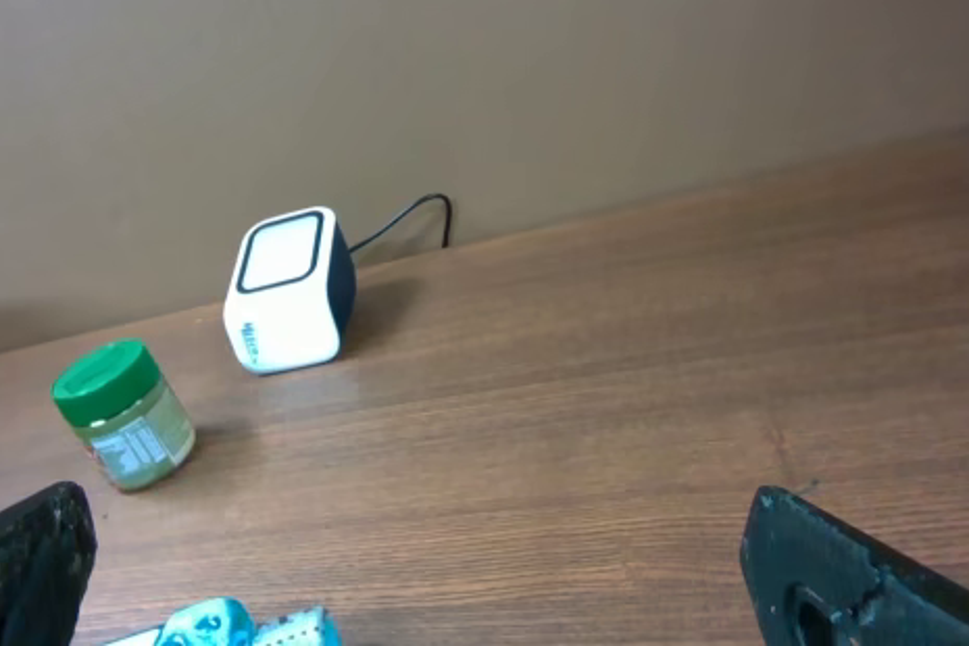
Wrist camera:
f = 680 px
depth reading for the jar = 426 mm.
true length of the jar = 98 mm.
